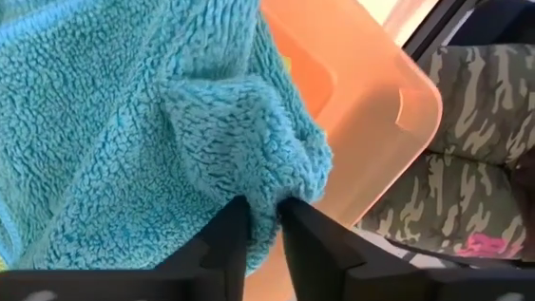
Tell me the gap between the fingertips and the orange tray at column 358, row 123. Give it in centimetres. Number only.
10.8
